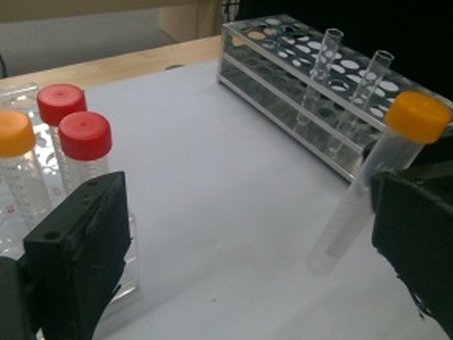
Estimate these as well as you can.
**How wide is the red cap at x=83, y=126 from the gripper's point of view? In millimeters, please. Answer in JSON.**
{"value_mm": 20}

